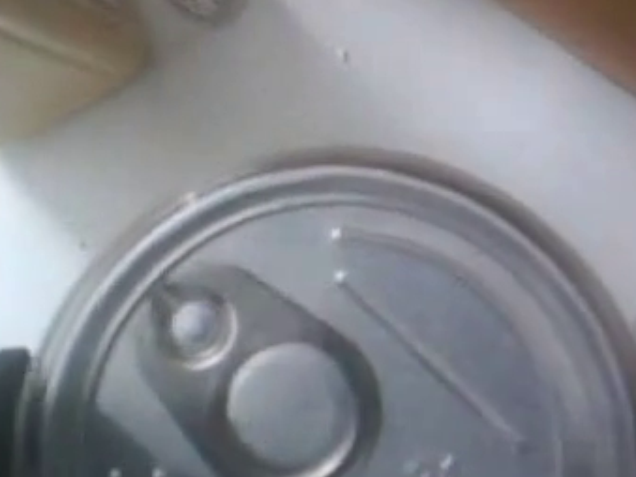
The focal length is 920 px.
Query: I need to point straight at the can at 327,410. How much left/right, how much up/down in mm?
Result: 3 left, then 11 up
